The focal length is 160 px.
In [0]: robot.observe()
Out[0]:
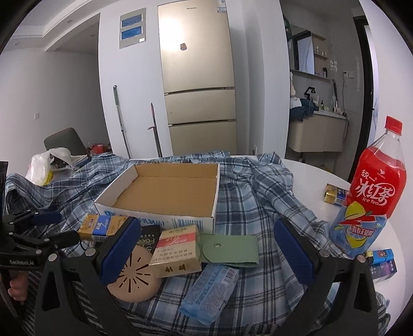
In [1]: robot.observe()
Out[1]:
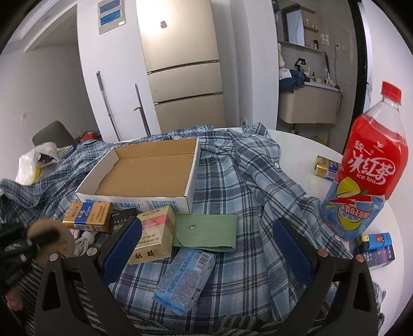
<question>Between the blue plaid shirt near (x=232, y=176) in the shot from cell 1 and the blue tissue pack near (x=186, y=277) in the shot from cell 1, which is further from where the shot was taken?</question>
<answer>The more distant is the blue plaid shirt.</answer>
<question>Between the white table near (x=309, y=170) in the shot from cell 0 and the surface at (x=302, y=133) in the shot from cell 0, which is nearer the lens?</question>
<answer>the white table near (x=309, y=170) in the shot from cell 0</answer>
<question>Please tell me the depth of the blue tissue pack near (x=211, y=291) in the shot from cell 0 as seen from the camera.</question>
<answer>Maybe 137 millimetres.</answer>
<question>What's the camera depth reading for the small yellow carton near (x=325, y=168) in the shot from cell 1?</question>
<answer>Somewhere near 251 millimetres.</answer>
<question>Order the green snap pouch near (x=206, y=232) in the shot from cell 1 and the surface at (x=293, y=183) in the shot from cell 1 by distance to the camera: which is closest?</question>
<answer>The green snap pouch near (x=206, y=232) in the shot from cell 1 is closer to the camera.</answer>
